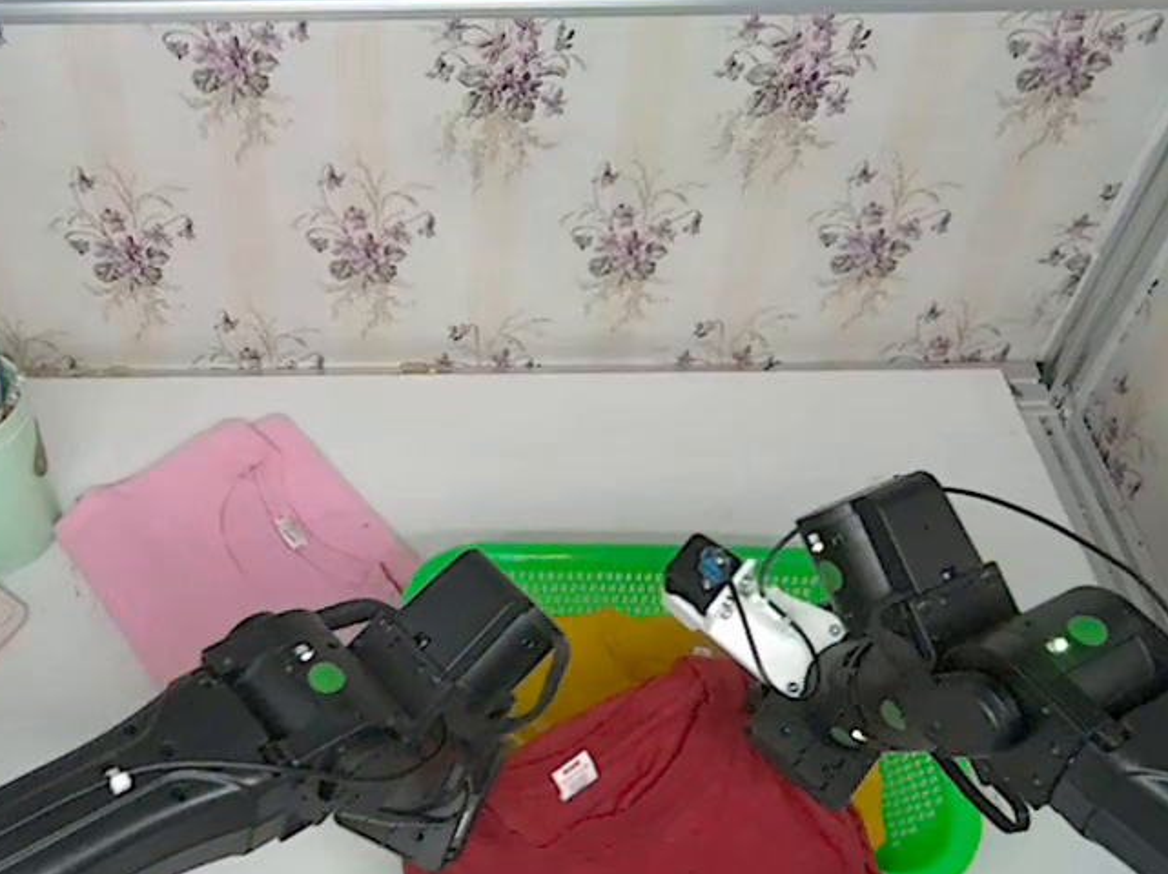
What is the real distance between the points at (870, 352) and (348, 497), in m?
0.53
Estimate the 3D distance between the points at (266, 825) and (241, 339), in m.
0.79
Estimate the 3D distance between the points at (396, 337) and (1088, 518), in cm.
62.9
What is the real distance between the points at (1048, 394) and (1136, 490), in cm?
12.2
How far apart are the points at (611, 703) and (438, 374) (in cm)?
54.8
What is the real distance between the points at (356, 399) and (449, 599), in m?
0.67
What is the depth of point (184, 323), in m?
1.23
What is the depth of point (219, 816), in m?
0.50
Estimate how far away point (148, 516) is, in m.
1.11
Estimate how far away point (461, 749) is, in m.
0.66
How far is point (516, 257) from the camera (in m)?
1.19
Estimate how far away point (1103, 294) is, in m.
1.19
